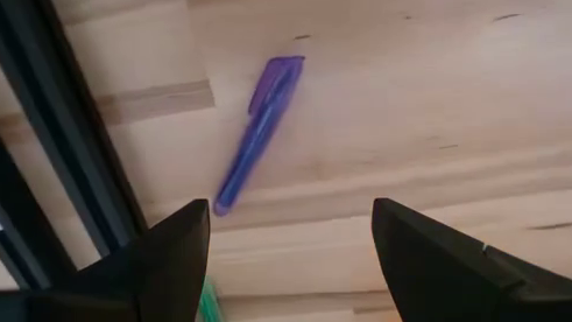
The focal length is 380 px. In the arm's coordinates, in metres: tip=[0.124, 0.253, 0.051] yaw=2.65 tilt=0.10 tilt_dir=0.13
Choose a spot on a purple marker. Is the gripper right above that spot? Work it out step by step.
Purple marker: pixel (261, 131)
Going straight down, the gripper lands at: (295, 135)
Error right in the picture ≈ -0.016 m
Error up in the picture ≈ 0.003 m
Picture right, in the arm's axes = (cos(yaw), sin(yaw)) = (cos(2.65), sin(2.65)) = (-0.882, 0.472)
Picture up, in the arm's axes = (-sin(yaw), cos(yaw)) = (-0.472, -0.882)
Move = error right × picture right + error up × picture up = -0.016 × (-0.882, 0.472) + 0.003 × (-0.472, -0.882) = (0.013, -0.010) m
Target = tip + move = (0.124, 0.253) + (0.013, -0.010) = (0.137, 0.243) m
Length of the move = √(0.013² + (-0.010)²) = 0.016 m
Lined up (within 0.02 m)? 0.016 < 0.02, so yes
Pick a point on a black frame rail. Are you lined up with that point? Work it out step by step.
Black frame rail: pixel (36, 114)
Going straight down, the gripper lands at: (295, 135)
Error right in the picture ≈ -0.108 m
Error up in the picture ≈ 0.015 m
Picture right, in the arm's axes = (cos(yaw), sin(yaw)) = (cos(2.65), sin(2.65)) = (-0.882, 0.472)
Picture up, in the arm's axes = (-sin(yaw), cos(yaw)) = (-0.472, -0.882)
Move = error right × picture right + error up × picture up = -0.108 × (-0.882, 0.472) + 0.015 × (-0.472, -0.882) = (0.088, -0.064) m
Target = tip + move = (0.124, 0.253) + (0.088, -0.064) = (0.212, 0.189) m
Length of the move = √(0.088² + (-0.064)²) = 0.109 m
Lined up (within 0.02 m)? 0.109 ≥ 0.02, so no
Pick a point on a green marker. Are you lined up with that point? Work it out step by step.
Green marker: pixel (214, 319)
Going straight down, the gripper lands at: (295, 135)
Error right in the picture ≈ -0.044 m
Error up in the picture ≈ -0.117 m
Picture right, in the arm's axes = (cos(yaw), sin(yaw)) = (cos(2.65), sin(2.65)) = (-0.882, 0.472)
Picture up, in the arm's axes = (-sin(yaw), cos(yaw)) = (-0.472, -0.882)
Move = error right × picture right + error up × picture up = -0.044 × (-0.882, 0.472) + (-0.117) × (-0.472, -0.882) = (0.094, 0.082) m
Target = tip + move = (0.124, 0.253) + (0.094, 0.082) = (0.218, 0.335) m
Length of the move = √(0.094² + 0.082²) = 0.125 m
Lined up (within 0.02 m)? 0.125 ≥ 0.02, so no
